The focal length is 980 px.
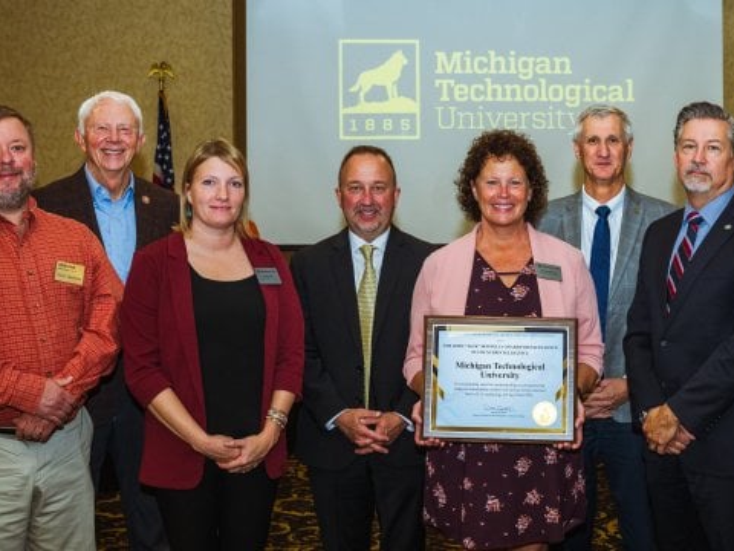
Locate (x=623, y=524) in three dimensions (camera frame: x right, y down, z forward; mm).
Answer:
(894, 869, 3362)

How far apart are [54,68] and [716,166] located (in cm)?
656

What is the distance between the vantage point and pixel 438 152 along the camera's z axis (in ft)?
25.3

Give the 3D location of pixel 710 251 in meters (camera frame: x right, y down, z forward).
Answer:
(1.03, -0.07, 2.88)

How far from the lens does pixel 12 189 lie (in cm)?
296

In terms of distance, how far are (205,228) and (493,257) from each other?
0.88 meters

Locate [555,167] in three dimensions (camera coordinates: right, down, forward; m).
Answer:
(1.49, -0.85, 7.67)

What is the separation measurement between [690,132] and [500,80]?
189 inches

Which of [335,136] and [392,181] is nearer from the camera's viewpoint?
[392,181]

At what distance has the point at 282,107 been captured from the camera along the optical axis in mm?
7734

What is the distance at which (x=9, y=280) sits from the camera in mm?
2910

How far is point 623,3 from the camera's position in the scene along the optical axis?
772 centimetres

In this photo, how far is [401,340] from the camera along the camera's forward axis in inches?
126

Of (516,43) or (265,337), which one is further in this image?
(516,43)

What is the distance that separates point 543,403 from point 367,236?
89cm

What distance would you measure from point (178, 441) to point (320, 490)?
1.97ft

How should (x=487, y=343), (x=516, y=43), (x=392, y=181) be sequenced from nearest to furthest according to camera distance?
(x=487, y=343), (x=392, y=181), (x=516, y=43)

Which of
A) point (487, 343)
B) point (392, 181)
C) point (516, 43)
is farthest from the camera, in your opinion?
point (516, 43)

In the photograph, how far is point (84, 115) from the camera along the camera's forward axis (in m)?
3.79

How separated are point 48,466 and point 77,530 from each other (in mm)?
237

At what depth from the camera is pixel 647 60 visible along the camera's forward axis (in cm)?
768

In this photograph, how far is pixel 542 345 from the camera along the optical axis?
2.77 metres

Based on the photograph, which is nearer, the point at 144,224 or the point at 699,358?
the point at 699,358
